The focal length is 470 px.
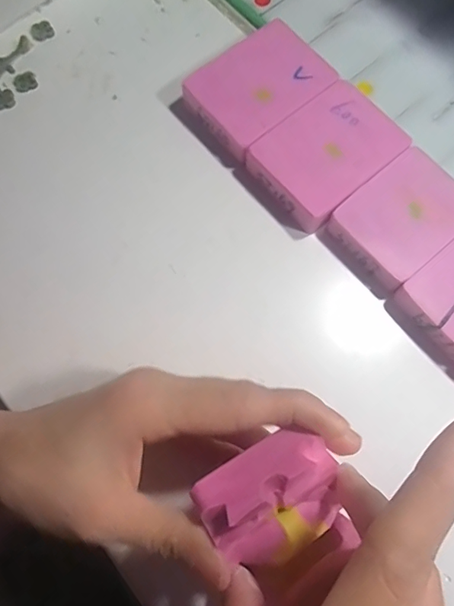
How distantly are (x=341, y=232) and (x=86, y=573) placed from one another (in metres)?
0.267

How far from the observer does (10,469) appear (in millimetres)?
176

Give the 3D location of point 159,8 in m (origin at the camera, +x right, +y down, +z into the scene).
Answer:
(-0.046, -0.199, 0.314)

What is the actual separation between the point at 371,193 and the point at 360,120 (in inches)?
1.80

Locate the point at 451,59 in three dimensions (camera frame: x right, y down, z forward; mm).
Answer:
(143, -154, 295)

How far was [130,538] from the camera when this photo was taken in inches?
6.61

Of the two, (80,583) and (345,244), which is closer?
(345,244)

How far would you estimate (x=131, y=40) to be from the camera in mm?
305

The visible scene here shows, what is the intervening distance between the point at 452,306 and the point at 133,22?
0.876 feet

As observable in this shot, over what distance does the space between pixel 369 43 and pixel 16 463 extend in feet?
1.018

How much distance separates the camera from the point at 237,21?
31.6cm

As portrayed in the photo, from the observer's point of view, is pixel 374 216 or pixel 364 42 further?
pixel 364 42

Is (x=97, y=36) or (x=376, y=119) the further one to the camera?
(x=97, y=36)

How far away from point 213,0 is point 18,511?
0.328 m

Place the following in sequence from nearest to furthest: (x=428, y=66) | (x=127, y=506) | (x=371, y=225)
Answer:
(x=127, y=506) < (x=371, y=225) < (x=428, y=66)

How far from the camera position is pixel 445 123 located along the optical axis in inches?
11.05

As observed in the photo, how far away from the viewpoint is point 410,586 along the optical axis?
113mm

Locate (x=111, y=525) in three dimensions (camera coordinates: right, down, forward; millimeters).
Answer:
(-42, 80, 169)

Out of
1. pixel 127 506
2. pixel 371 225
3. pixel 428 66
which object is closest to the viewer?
pixel 127 506

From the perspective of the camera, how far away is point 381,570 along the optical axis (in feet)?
0.372

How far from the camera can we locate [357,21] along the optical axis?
304mm

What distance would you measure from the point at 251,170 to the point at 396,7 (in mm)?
159

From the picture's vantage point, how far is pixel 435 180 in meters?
0.258
